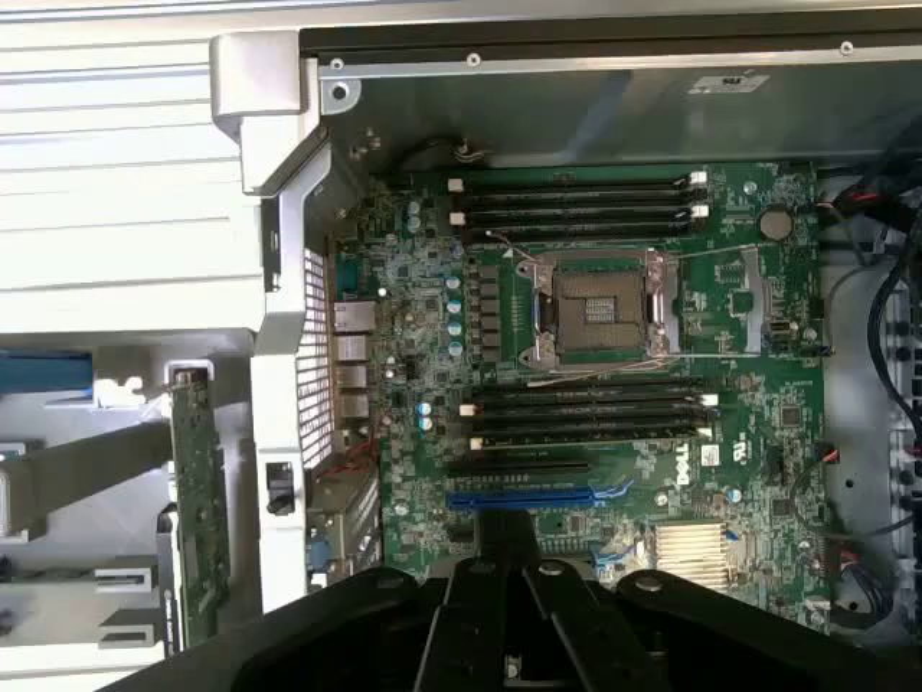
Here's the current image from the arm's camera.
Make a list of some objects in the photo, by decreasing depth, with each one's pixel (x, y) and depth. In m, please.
1. black memory slot: [471, 464], 0.356 m
2. silver heat sink: [696, 552], 0.355 m
3. green circuit board: [455, 319], 0.355 m
4. black memory slot: [568, 209], 0.354 m
5. green computer motherboard: [627, 358], 0.354 m
6. metal CPU socket: [601, 307], 0.354 m
7. black memory slot: [565, 427], 0.353 m
8. black memory slot: [529, 231], 0.353 m
9. blue expansion slot: [582, 496], 0.352 m
10. black memory slot: [636, 410], 0.352 m
11. black memory slot: [643, 389], 0.352 m
12. black memory slot: [676, 430], 0.348 m
13. black cable: [461, 152], 0.328 m
14. green circuit board: [200, 492], 0.321 m
15. black cable: [879, 302], 0.314 m

